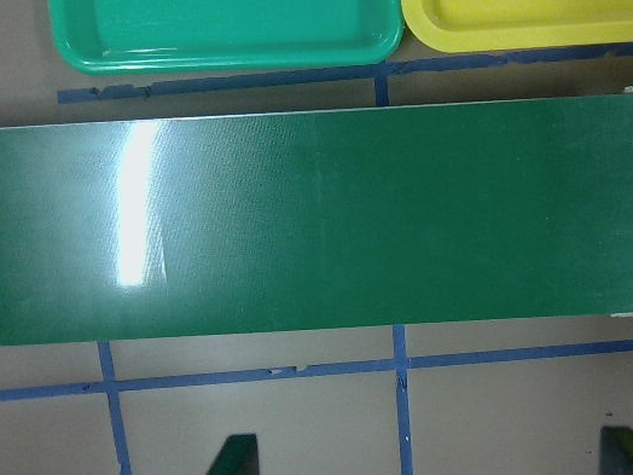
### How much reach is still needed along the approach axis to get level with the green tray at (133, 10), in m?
0.278 m

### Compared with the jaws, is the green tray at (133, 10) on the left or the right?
left

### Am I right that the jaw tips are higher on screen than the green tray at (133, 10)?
no

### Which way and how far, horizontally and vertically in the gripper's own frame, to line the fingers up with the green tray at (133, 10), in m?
left by 0.201 m, up by 0.206 m

